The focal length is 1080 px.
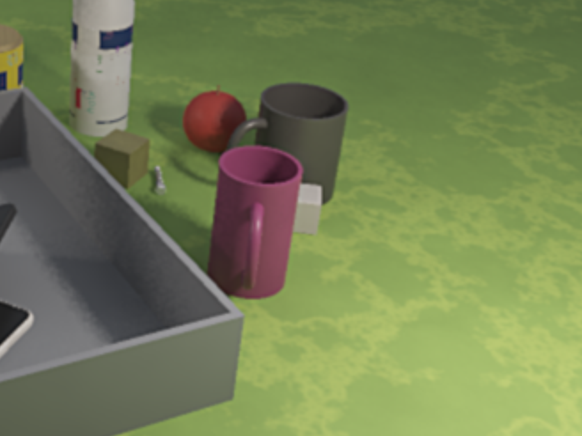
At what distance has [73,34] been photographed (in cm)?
106.6

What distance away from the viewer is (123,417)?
728mm

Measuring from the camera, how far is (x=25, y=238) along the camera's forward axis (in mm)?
919

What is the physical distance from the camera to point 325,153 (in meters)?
1.010

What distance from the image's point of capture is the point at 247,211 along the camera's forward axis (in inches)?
33.52

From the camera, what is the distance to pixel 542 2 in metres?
1.648
